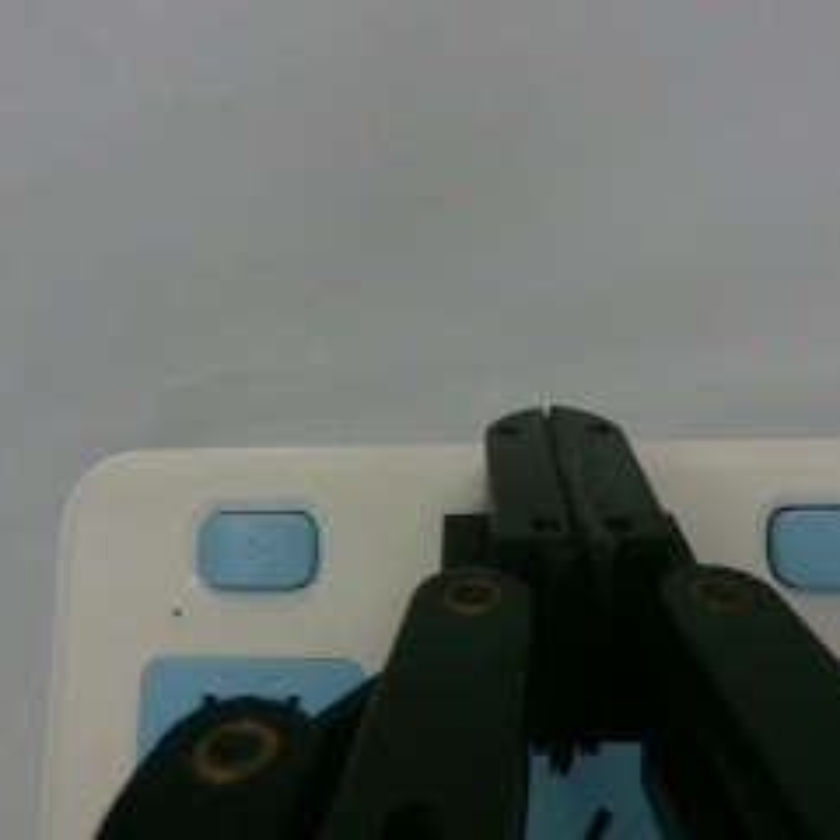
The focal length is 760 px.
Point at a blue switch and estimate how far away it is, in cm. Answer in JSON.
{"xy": [257, 547], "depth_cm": 11.4}
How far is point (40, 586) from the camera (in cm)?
14.6
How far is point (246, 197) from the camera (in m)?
0.156
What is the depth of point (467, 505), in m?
0.111
